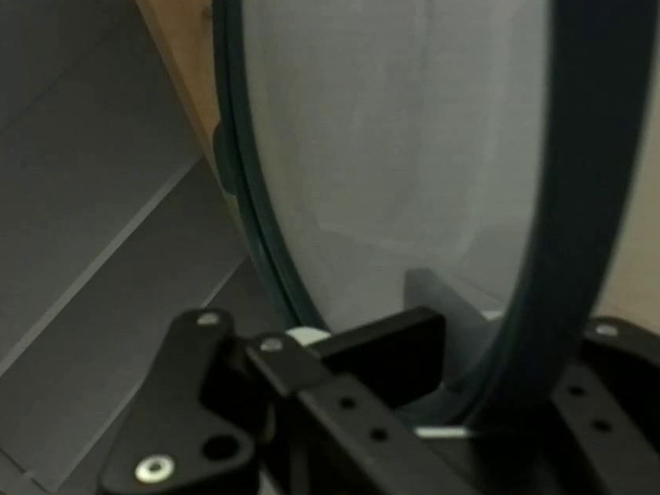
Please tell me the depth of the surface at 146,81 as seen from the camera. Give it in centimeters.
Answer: I'd estimate 71.1 cm.
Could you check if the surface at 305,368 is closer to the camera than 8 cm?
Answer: no
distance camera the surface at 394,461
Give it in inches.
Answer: The depth is 3.3 in.
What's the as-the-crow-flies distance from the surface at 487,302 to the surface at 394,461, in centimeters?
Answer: Estimated: 4.6 cm.
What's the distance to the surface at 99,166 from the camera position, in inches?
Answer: Its depth is about 25.8 in.
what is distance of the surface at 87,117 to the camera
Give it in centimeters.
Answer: Its depth is about 68.6 cm.
